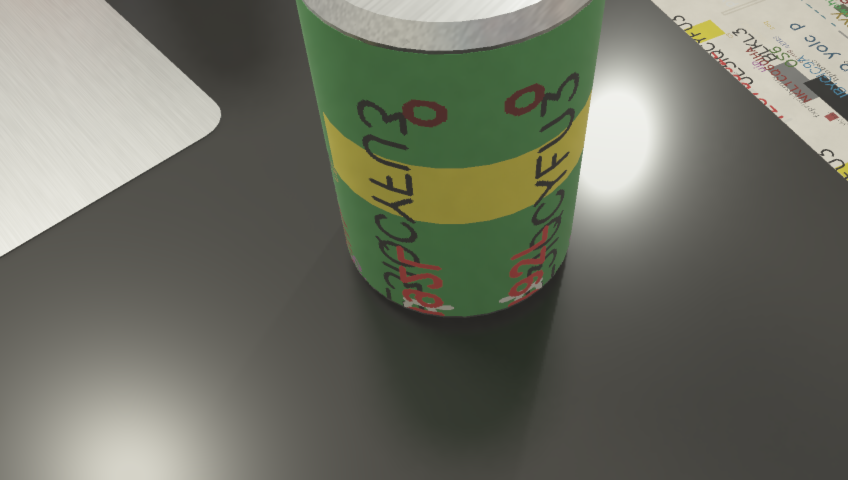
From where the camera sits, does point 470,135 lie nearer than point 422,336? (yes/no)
Yes
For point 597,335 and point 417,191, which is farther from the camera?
Point 597,335
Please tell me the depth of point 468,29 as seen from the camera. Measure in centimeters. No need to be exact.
About 17 centimetres
